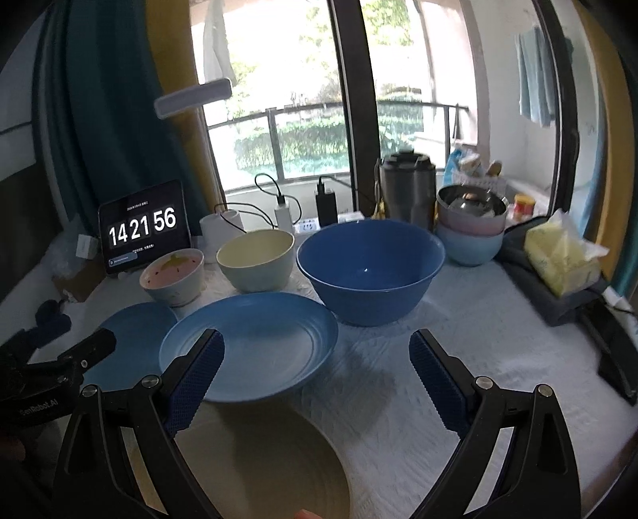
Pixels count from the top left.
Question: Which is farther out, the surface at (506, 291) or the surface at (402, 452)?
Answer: The surface at (506, 291)

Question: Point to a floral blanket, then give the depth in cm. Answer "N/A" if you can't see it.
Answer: N/A

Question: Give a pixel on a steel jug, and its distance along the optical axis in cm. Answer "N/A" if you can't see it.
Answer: (406, 191), 32 centimeters

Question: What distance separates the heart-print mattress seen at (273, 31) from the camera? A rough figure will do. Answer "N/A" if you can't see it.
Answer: N/A

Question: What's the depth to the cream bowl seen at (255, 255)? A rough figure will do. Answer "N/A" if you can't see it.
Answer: Roughly 40 centimeters

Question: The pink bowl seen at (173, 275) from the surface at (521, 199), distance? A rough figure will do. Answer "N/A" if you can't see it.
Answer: Roughly 74 centimeters

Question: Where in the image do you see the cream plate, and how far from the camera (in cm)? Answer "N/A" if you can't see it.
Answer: (271, 458), 15 centimeters

